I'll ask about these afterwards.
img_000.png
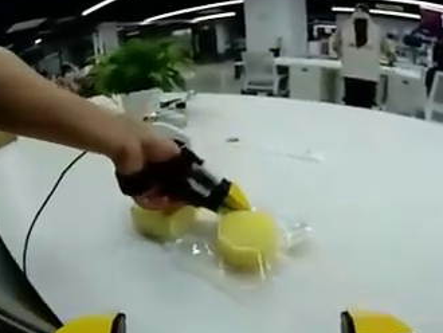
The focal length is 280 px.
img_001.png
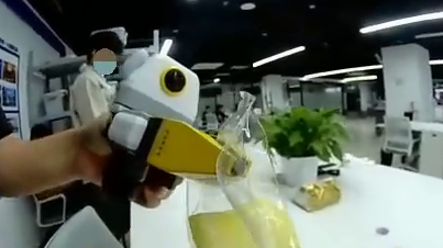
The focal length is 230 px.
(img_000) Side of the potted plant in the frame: left.
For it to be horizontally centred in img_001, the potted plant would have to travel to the left.
